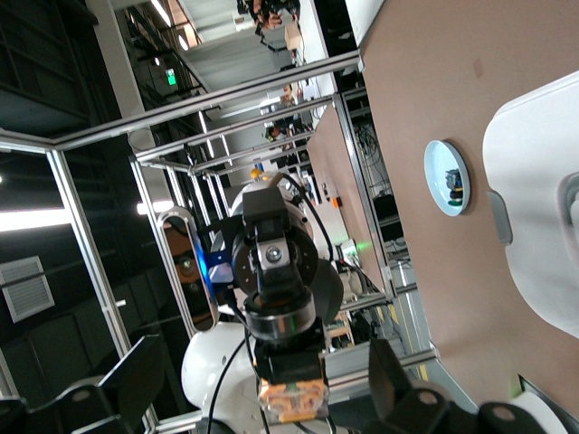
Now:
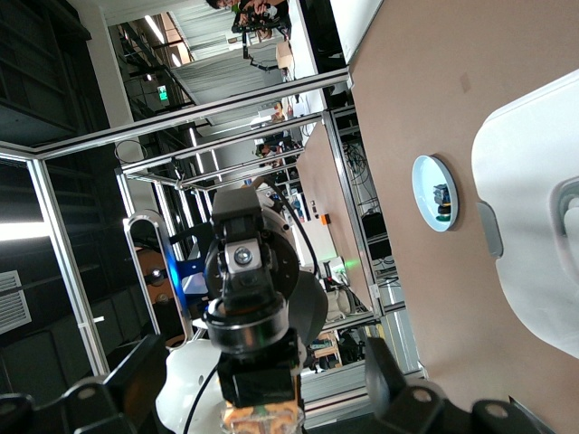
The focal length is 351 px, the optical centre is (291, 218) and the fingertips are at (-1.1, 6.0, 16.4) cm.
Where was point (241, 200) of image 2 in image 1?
[268, 201]
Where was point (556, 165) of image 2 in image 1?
[564, 159]
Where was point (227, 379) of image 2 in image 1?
[263, 361]
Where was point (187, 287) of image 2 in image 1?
[213, 276]
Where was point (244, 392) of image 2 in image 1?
[278, 372]
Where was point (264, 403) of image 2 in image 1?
[295, 381]
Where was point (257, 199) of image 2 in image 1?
[282, 200]
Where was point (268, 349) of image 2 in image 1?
[299, 336]
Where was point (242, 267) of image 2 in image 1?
[273, 263]
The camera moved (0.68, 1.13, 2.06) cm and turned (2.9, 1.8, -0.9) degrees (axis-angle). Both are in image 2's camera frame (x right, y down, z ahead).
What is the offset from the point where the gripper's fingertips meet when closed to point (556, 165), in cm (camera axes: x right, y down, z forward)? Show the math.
Match in image 1: (564, 159)
Lens distortion: small
Without the rotation = (564, 159) rotated by (-2.9, -1.8, 0.9) degrees = (546, 182)
Disparity in y = 182 - 165 = 17 px
Pixels from centre = 182 - 218 = -36 px
Depth = (focal length * move down - pixels from centre * move ahead) / disparity = (351 * 1.13 - (-36) * 2.06) / 17 = (396.63 - (-74.16)) / 17 = 470.79 / 17 = 27.7 cm
Right of the camera ~ 21.2 cm
Down from the camera ~ -4.2 cm
Offset = (right, down, depth) - fingertips = (21.2, -4.2, 27.7) - (-1.1, 6.0, 16.4) = (22.3, -10.2, 11.3) cm
Between the fingers? no
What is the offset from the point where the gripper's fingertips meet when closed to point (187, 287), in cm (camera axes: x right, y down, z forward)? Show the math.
Match in image 1: (213, 276)
Lens distortion: small, but there's too little parallax to triangulate reliably
Depth by eye ~ 30.1 cm
Right of the camera = (x - centre x) * depth / focal length = (187 - 291) * 30.1 / 351 = -8.9 cm
Down from the camera = (y - centre y) * depth / focal length = (287 - 218) * 30.1 / 351 = 5.9 cm
Offset = (right, down, depth) - fingertips = (-8.9, 5.9, 30.1) - (-1.1, 6.0, 16.4) = (-7.8, -0.1, 13.7) cm
Between the fingers? no
